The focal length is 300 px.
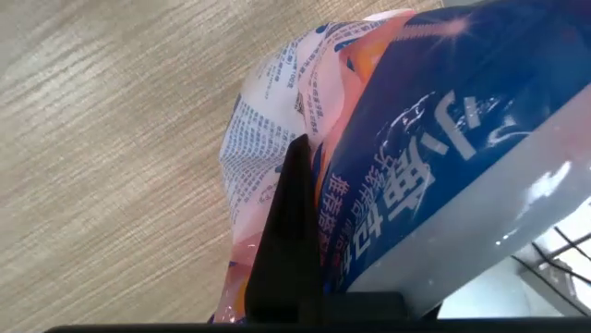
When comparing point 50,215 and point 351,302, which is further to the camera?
point 50,215

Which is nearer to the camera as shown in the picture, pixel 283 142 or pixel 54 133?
pixel 283 142

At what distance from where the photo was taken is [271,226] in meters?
0.084

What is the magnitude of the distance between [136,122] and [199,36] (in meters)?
0.062

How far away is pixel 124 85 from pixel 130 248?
0.356 ft

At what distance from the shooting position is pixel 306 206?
0.086 m

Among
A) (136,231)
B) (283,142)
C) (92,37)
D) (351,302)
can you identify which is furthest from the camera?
(136,231)

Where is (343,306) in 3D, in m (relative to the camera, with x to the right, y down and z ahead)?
(0.010, 0.030, 0.063)

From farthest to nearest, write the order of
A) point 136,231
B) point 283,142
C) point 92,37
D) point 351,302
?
point 136,231, point 92,37, point 283,142, point 351,302

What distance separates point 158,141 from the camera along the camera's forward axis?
18.2 centimetres

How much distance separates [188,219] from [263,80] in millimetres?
115

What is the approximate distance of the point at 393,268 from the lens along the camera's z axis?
6.5 cm

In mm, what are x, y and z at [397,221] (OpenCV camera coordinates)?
(21, 12, 64)

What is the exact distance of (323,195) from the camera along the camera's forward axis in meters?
0.085

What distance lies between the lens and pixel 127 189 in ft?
0.622

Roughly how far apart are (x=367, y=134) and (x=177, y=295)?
0.691 feet

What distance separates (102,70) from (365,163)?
0.162 meters

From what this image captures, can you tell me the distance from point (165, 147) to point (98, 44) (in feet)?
0.211

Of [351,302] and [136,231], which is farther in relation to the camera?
[136,231]

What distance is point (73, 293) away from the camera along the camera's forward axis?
0.211m

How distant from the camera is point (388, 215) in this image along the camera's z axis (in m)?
0.066

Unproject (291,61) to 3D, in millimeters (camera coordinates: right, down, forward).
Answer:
(-2, -42, 125)

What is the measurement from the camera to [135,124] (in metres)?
0.177
